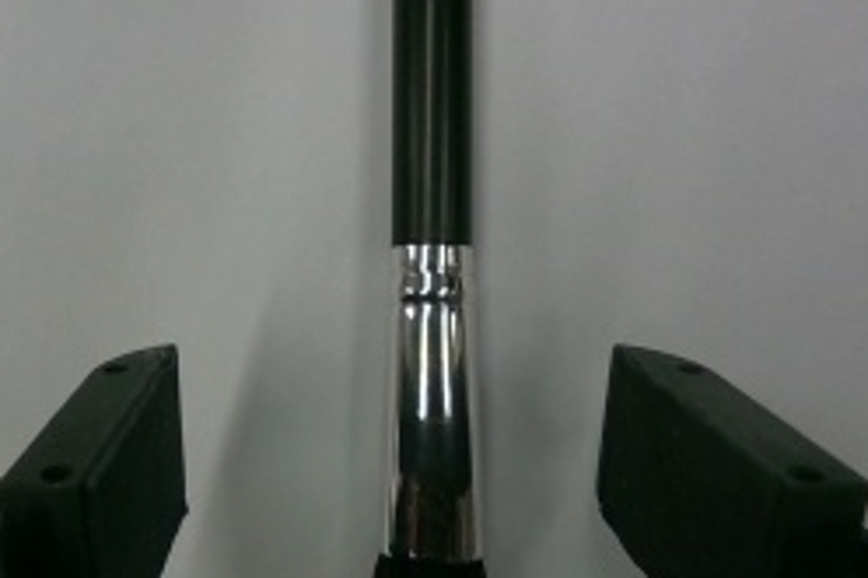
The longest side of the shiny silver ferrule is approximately 4.6 cm.
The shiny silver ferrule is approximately 1.1 cm in width.
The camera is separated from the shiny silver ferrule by 9.8 cm.
